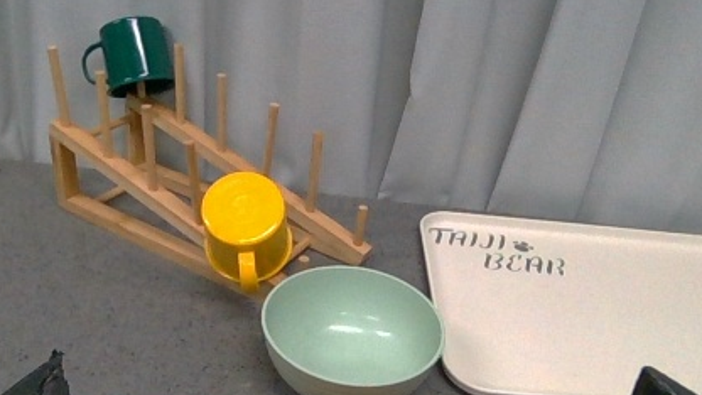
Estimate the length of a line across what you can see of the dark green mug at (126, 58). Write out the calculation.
True span ≈ 7.4 cm
Edge pixels: (123, 17), (129, 93)
Span in pixels = √((129 − 123)² + (93 − 17)²) = 76 px
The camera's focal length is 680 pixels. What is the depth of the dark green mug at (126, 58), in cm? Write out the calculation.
Depth = focal length × true span / span in pixels = 680 × 7.4 / 76 = 66.2 cm
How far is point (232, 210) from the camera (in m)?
0.534
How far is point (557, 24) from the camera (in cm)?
63.8
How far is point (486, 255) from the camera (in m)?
0.695
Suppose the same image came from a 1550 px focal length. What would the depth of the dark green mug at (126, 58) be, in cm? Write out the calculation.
Depth = focal length × true span / span in pixels = 1550 × 7.4 / 76 = 150.9 cm
